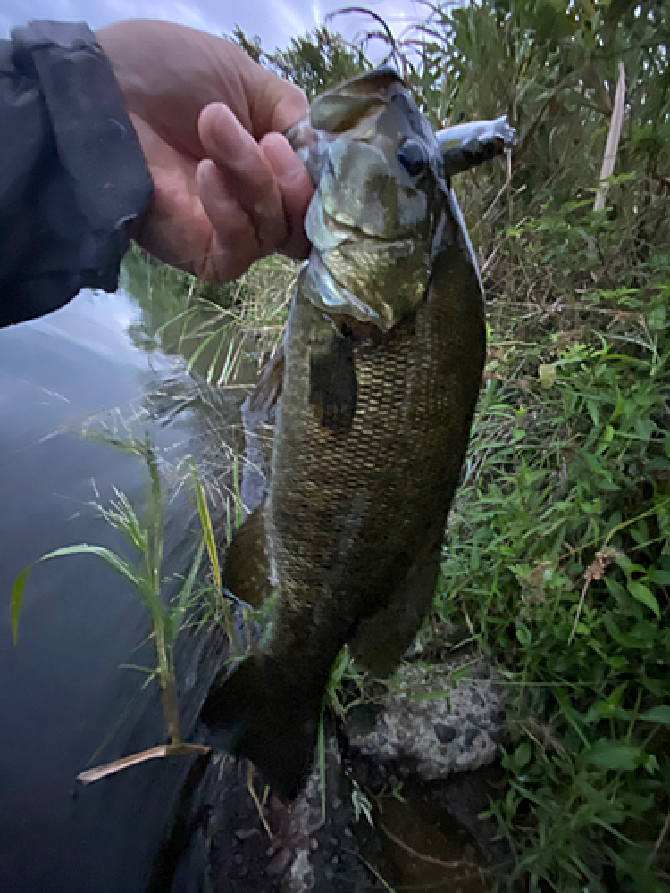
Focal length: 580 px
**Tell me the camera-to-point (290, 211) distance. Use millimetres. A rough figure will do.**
275

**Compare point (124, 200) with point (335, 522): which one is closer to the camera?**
point (124, 200)

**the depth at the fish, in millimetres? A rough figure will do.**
276

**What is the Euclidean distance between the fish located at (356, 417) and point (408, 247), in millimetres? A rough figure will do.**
81

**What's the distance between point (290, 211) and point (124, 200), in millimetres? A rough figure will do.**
75

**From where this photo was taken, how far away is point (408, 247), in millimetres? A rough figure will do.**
259

